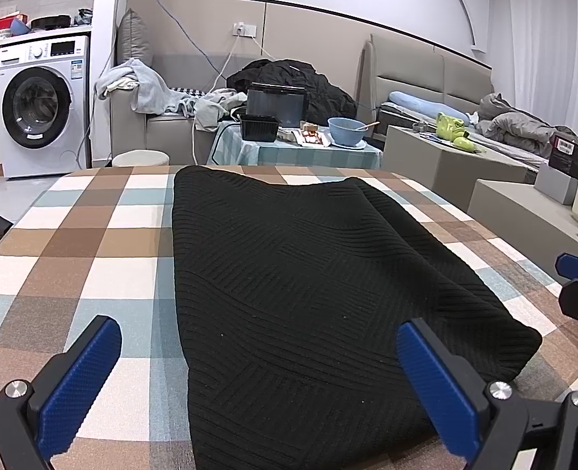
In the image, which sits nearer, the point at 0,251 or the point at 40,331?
the point at 40,331

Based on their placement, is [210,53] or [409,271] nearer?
[409,271]

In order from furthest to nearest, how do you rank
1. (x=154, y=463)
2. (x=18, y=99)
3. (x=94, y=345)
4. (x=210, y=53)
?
(x=210, y=53), (x=18, y=99), (x=154, y=463), (x=94, y=345)

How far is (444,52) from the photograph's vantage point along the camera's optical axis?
2.832 metres

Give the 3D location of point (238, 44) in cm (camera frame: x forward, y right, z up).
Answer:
(233.7, -38.2, 153.9)

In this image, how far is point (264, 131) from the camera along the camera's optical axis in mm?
1368

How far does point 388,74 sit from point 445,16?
1.208m

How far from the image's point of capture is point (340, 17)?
2486 mm

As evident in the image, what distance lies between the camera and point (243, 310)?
0.830ft

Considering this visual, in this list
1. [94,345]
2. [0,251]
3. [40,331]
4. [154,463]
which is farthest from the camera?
[0,251]

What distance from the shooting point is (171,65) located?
85.09 inches

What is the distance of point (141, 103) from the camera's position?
1630 millimetres

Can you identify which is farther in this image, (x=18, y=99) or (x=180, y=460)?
(x=18, y=99)

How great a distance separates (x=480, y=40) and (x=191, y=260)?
4.236 metres

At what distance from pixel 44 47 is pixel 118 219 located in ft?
6.710

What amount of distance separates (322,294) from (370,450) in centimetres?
15.8

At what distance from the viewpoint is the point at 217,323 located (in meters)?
0.233

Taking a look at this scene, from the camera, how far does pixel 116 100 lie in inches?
62.81

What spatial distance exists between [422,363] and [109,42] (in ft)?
7.537

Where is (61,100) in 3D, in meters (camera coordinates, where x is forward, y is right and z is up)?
(1.585, -1.405, 0.845)

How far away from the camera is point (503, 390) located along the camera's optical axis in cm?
6.9

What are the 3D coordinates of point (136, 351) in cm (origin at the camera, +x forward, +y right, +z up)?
(21.5, -11.1, -8.7)

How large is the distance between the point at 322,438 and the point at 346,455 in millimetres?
17
